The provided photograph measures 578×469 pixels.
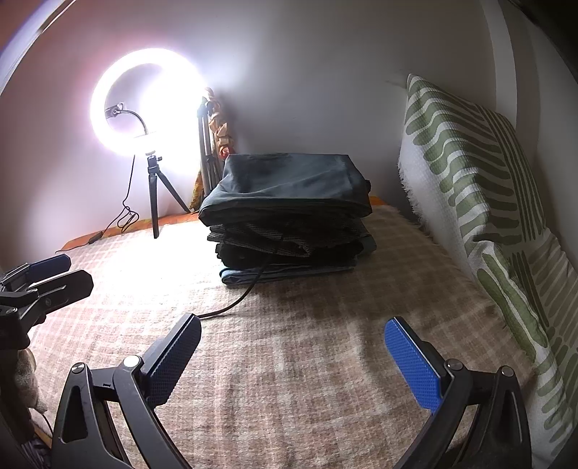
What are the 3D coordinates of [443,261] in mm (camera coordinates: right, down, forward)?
(316, 24, 379)

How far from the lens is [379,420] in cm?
16.6

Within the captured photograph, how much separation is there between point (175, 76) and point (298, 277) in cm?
51.6

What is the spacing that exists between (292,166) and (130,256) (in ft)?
1.286

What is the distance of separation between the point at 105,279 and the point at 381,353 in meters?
0.503

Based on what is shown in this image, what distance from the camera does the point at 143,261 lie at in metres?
0.393

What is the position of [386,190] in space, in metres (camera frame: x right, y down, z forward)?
(0.322, -0.193, 0.675)

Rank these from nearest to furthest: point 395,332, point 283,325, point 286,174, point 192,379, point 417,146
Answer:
point 395,332, point 192,379, point 283,325, point 286,174, point 417,146

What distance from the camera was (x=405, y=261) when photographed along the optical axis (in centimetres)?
38.3

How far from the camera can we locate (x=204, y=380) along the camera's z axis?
21.2 cm

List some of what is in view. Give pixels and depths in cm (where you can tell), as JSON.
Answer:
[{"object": "lit ring light", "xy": [145, 105]}, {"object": "dark drawstring", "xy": [246, 292], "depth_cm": 31.8}, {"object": "checked beige blanket", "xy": [307, 361], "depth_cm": 23.7}]

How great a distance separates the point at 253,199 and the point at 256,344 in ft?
0.595

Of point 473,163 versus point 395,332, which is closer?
point 395,332

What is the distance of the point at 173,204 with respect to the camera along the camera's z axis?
1.805 feet

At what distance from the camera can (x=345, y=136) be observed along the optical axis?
0.563 metres

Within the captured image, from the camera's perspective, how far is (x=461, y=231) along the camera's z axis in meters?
0.387

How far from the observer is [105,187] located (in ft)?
1.439

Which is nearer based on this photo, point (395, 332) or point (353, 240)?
point (395, 332)
